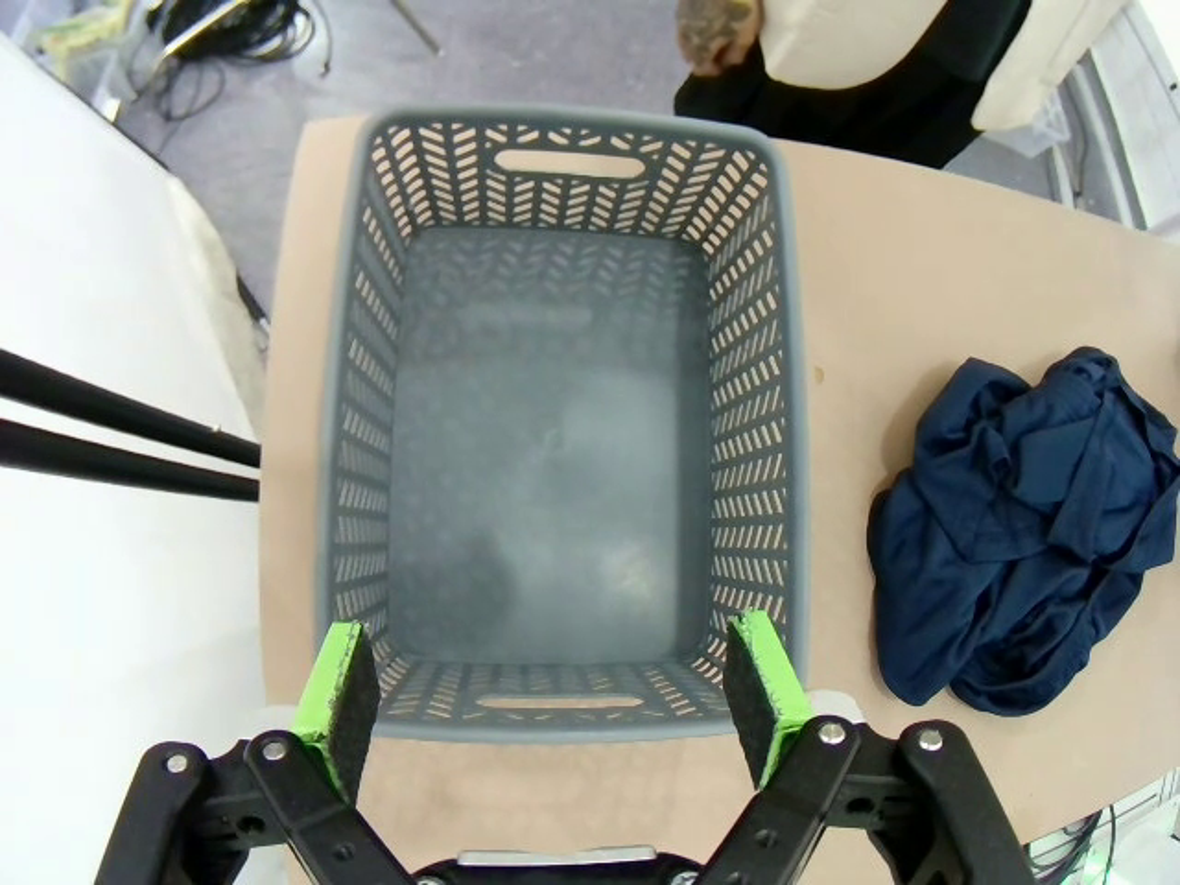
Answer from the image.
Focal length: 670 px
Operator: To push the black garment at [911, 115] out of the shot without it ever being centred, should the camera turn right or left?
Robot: left
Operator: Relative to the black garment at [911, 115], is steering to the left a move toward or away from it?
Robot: away from
